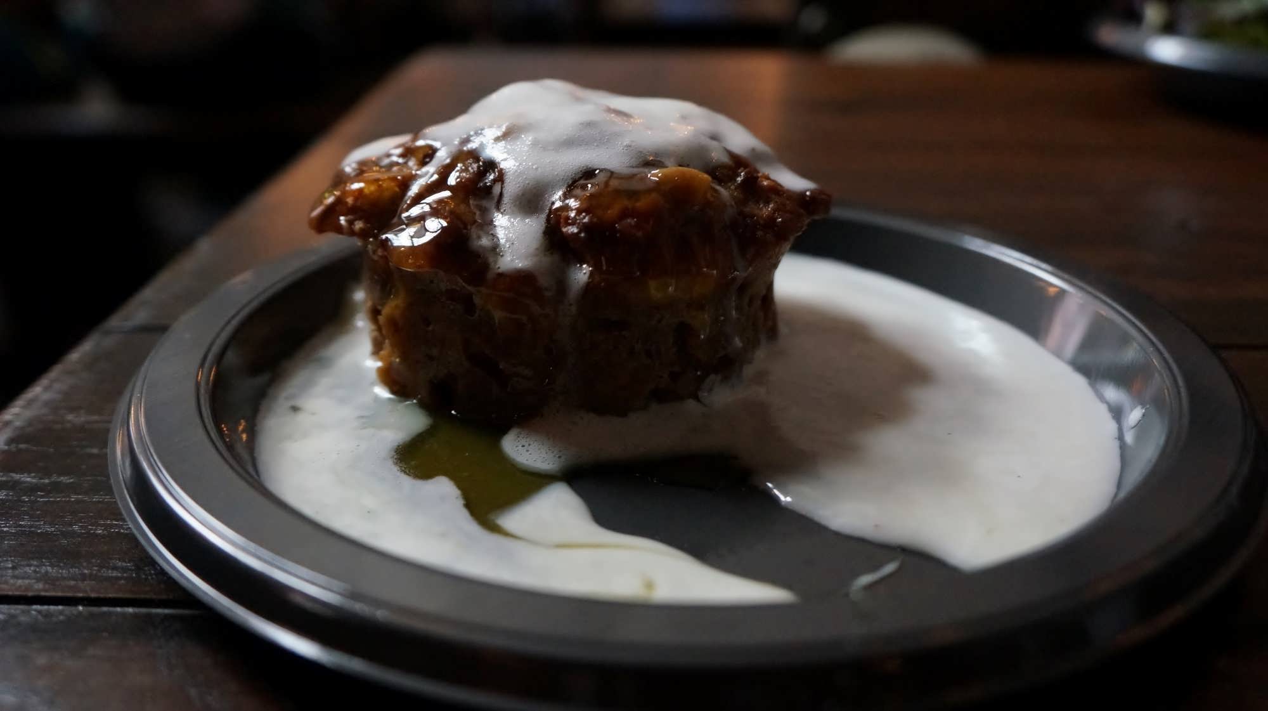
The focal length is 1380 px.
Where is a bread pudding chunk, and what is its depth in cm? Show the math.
Pixel: (568, 252)
Endpoints: (317, 229), (827, 210)
Size in pixels = √((827 − 317)² + (229 − 210)²) = 510 px
Real size ≈ 8.3 cm
Depth = focal length × real size / size in pixels = 1380 × 8.3 / 510 = 22.5 cm
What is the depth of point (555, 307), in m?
0.218
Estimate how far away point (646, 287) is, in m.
0.215
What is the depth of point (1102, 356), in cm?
23.6
